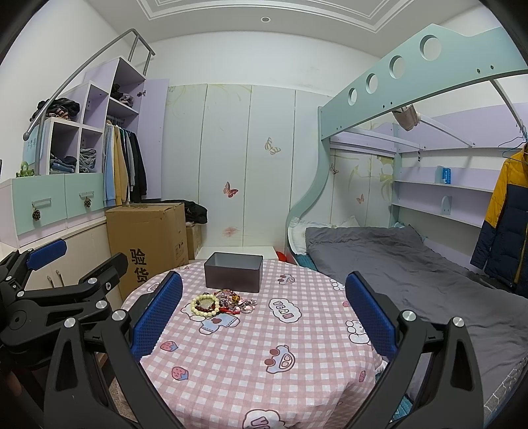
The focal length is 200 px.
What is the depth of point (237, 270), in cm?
48.1
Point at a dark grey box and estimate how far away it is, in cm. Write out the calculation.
Location: (235, 271)
Edges: (204, 270), (262, 274)
Apparent size = √((262 - 204)² + (274 - 270)²) = 58 px
Real size ≈ 14.6 cm
Depth = focal length × real size / apparent size = 200 × 14.6 / 58 = 50.3 cm
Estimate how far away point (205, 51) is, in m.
1.446
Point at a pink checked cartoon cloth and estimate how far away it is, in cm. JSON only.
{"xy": [297, 362], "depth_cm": 26.2}
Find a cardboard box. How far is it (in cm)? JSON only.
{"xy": [149, 233], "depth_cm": 98.5}
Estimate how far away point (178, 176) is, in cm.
163.4
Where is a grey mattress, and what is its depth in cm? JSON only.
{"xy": [393, 259], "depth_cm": 109.5}
